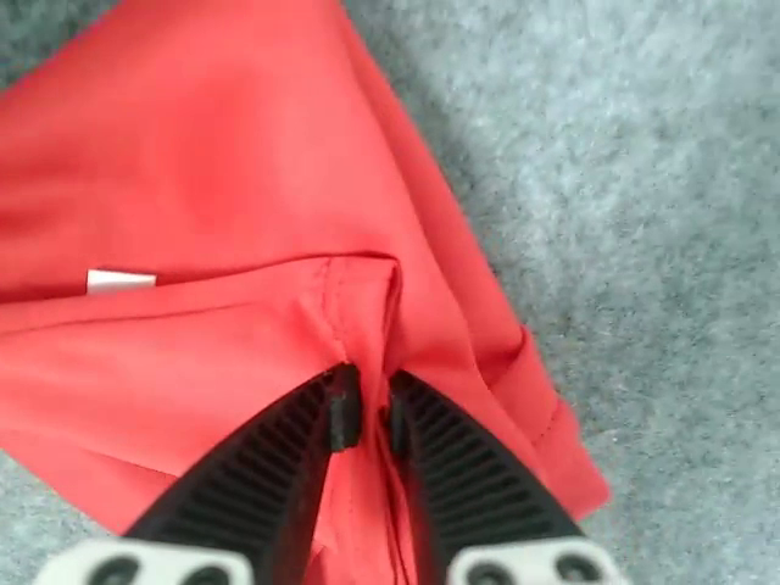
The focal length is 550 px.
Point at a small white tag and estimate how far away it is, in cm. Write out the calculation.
Pixel: (101, 280)
Edges: (87, 282), (155, 282)
Size in the image = 155 − 87 = 68 px
Physical size ≈ 1.7 cm
Distance from the camera = focal length × physical size ÷ size in the image = 550 × 1.7 ÷ 68 = 13.8 cm
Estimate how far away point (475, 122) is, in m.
0.131
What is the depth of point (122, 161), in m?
0.129
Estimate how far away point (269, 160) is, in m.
0.131
